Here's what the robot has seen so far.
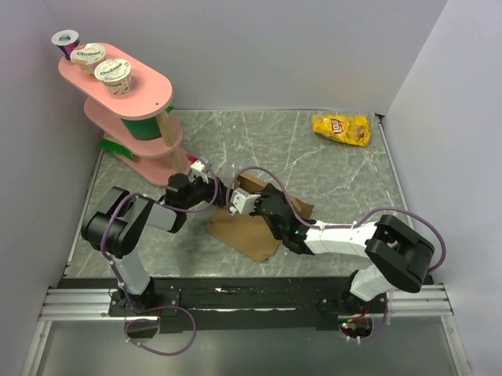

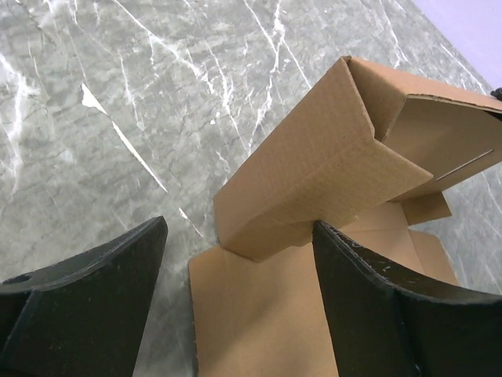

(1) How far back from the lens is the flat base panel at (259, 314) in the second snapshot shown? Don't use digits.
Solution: Twenty centimetres
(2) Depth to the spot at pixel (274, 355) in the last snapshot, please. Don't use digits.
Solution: Nineteen centimetres
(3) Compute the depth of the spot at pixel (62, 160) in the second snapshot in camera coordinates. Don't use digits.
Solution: Nineteen centimetres
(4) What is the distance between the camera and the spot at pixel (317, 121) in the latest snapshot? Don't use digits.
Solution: Thirteen centimetres
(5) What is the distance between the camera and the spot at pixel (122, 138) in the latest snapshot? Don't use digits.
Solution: Twenty-one centimetres
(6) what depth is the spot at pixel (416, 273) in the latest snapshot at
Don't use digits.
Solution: Nine centimetres
